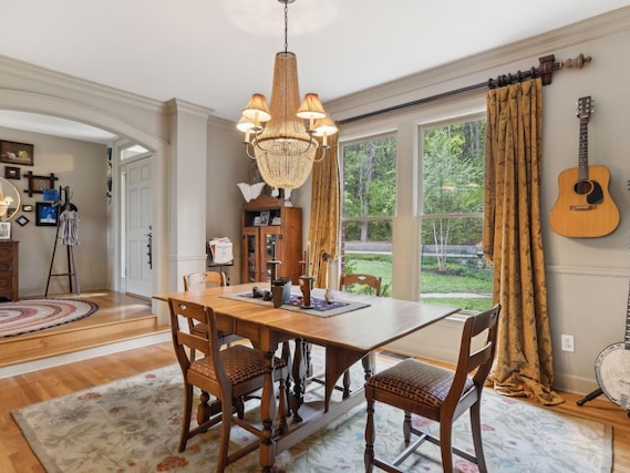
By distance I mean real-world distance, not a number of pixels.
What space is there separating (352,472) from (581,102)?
9.65 ft

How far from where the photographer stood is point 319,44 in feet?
9.50

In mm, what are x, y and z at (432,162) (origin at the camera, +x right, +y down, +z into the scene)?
(1173, -744, 3621)

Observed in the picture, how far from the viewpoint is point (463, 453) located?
1.82m

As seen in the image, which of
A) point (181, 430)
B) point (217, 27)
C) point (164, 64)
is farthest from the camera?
point (164, 64)

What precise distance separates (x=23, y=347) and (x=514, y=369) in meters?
4.31

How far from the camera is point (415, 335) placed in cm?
363

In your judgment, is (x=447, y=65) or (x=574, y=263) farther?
(x=447, y=65)

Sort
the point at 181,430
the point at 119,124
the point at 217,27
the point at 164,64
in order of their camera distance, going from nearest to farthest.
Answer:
the point at 181,430, the point at 217,27, the point at 164,64, the point at 119,124

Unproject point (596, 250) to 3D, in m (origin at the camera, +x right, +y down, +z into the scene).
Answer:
(2.08, 0.11, 2.70)

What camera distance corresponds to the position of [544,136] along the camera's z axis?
2.89 m

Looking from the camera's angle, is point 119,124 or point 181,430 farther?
point 119,124

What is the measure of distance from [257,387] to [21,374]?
2502 millimetres

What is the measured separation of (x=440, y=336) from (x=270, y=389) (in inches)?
86.3

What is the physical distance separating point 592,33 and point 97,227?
690 cm

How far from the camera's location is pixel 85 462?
6.16 ft

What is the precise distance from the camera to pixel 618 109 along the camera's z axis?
2.61 metres

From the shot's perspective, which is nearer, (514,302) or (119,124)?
(514,302)

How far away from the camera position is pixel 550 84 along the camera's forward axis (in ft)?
9.37

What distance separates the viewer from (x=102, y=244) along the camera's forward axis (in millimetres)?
6190

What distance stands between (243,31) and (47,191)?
15.4ft

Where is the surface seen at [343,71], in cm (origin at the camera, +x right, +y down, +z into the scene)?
(27, -156, 340)

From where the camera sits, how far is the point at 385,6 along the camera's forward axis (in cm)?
242
